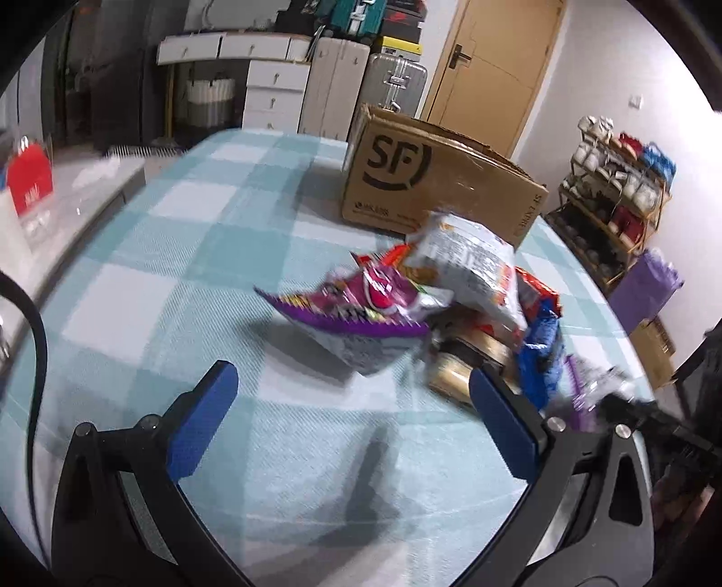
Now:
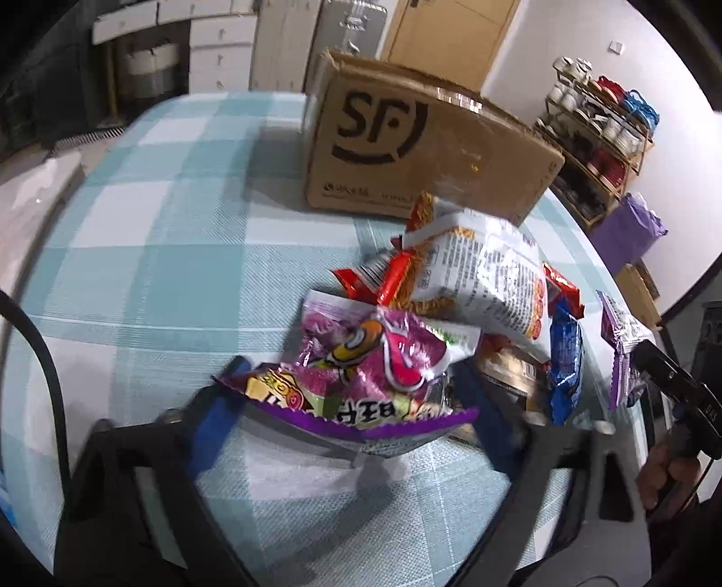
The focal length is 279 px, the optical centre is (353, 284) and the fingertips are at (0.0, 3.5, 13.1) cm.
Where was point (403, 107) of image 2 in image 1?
[413, 148]
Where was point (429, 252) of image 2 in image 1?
[420, 239]
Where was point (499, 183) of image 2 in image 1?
[490, 209]
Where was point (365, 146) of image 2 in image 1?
[386, 176]
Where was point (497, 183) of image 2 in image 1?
[488, 209]
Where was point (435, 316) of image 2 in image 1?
[422, 283]
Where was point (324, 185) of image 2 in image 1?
[355, 203]
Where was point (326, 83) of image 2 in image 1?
[361, 129]
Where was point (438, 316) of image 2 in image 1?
[424, 283]
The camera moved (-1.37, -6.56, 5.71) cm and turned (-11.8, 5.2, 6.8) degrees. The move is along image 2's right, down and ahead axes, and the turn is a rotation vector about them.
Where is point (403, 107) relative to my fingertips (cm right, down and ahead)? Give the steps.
Match in image 1: (413, 148)
Lens distortion: too large to triangulate
Depth ~ 15.9 cm
Right of the camera ~ 3.4 cm
Down from the camera ~ -12.0 cm
From the fingertips = (right, down, depth) - fingertips = (3.4, -12.0, 15.9) - (0.0, 3.5, 13.1) = (3.4, -15.5, 2.8) cm
Is that point where the fingertips would close? no
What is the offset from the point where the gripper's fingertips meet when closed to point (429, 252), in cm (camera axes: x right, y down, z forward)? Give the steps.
Match in image 1: (420, 239)
Lens distortion: small
Corrected for the turn = (420, 239) rotated by (11.8, -5.2, -6.8) degrees = (387, 172)
Parallax in y = 172 - 252 = -80 px
Pixels from centre = 172 - 284 = -112 px
Depth = (focal length * move down - pixels from centre * move ahead) / parallax = (279 * (-6.56) - (-112) * 5.71) / (-80) = (-1830.24 - (-639.52)) / (-80) = -1190.72 / (-80) = 14.9 cm
Right of the camera = (x - centre x) * depth / focal length = (429 - 353) * 14.9 / 279 = 4.1 cm
Down from the camera = (y - centre y) * depth / focal length = (252 - 284) * 14.9 / 279 = -1.7 cm
From the fingertips = (right, down, depth) - fingertips = (4.1, -1.7, 14.9) - (0.0, 3.5, 13.1) = (4.1, -5.2, 1.8) cm
Is that point where the fingertips would close? no
